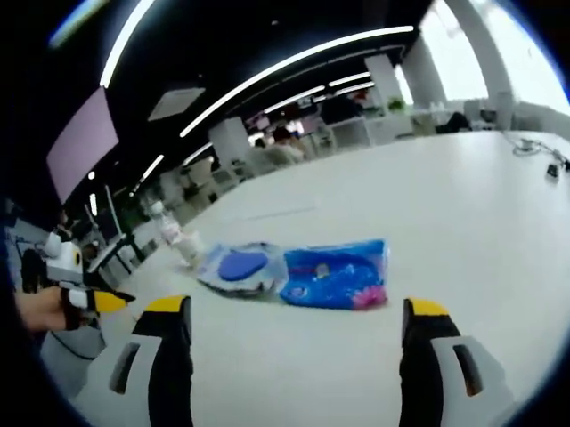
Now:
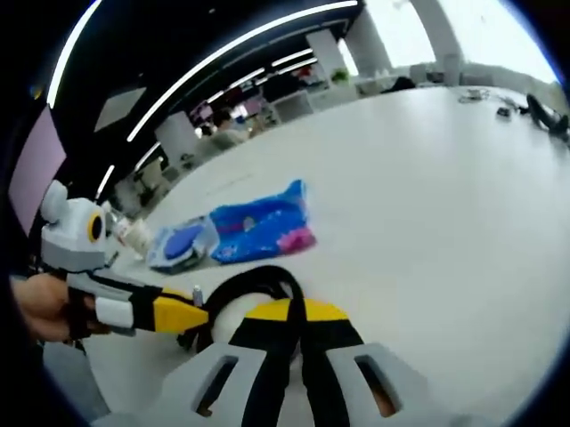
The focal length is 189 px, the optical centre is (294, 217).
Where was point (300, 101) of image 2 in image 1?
[357, 128]
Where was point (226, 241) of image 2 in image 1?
[296, 282]
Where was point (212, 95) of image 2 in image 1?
[269, 106]
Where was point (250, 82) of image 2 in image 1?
[309, 99]
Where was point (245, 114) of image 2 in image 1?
[301, 131]
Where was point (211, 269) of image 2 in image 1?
[276, 306]
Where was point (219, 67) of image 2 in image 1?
[279, 79]
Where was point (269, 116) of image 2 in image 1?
[325, 137]
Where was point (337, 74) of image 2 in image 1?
[393, 102]
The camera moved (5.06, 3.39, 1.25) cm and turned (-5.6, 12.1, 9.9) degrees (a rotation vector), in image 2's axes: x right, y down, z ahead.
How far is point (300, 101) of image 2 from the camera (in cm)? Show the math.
Match in image 1: (357, 128)
Lens distortion: too large to triangulate
Depth ≈ 179.7 cm
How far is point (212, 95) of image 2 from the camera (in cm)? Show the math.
Match in image 1: (269, 106)
Lens distortion: too large to triangulate
Depth ≈ 401.5 cm
